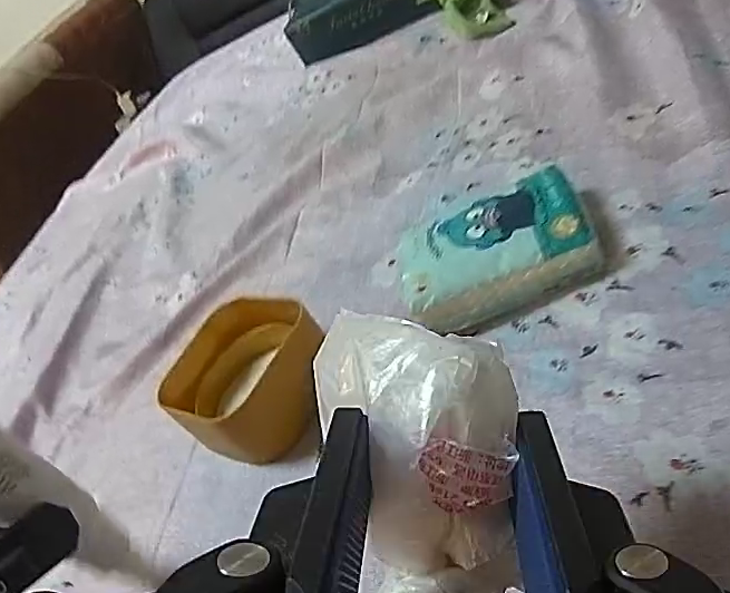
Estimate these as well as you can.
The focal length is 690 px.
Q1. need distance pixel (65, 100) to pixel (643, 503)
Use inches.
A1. Close to 78.7 in.

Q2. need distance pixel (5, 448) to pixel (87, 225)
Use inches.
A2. Close to 19.3 in.

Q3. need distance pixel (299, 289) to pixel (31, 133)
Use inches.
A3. Close to 67.5 in.

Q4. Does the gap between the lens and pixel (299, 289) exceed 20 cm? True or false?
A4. True

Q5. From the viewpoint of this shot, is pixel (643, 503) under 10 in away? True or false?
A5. True

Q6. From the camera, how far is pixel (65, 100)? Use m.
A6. Its depth is about 1.811 m.

